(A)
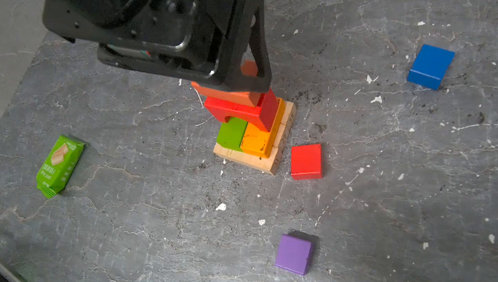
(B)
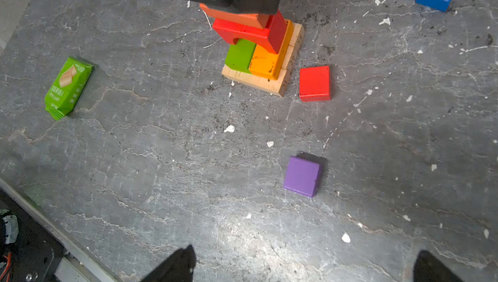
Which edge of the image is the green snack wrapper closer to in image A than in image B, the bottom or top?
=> bottom
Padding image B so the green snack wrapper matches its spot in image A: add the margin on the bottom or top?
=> top
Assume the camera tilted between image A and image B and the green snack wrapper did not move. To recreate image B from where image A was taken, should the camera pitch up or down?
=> down
